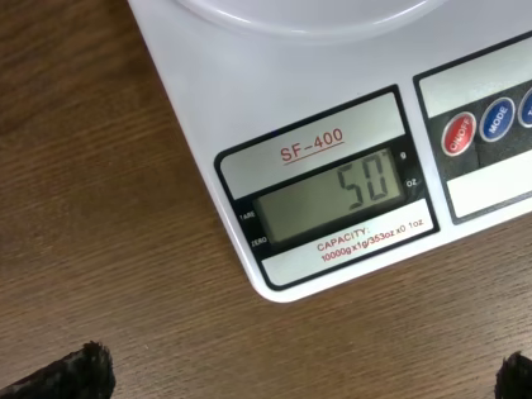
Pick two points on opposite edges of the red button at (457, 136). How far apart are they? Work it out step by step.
Real size ≈ 1.6 cm
Edge pixels: (451, 156), (466, 112)
Size in pixels = √((466 - 451)² + (156 - 112)²) = 46 px
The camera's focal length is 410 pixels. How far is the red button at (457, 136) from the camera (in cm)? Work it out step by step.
Distance = focal length × real size / size in pixels = 410 × 1.6 / 46 = 14.3 cm
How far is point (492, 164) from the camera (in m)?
0.151
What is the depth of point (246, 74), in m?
0.138
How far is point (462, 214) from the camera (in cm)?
15.5
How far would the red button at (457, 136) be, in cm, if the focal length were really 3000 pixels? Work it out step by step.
Distance = focal length × real size / size in pixels = 3000 × 1.6 / 46 = 104.3 cm
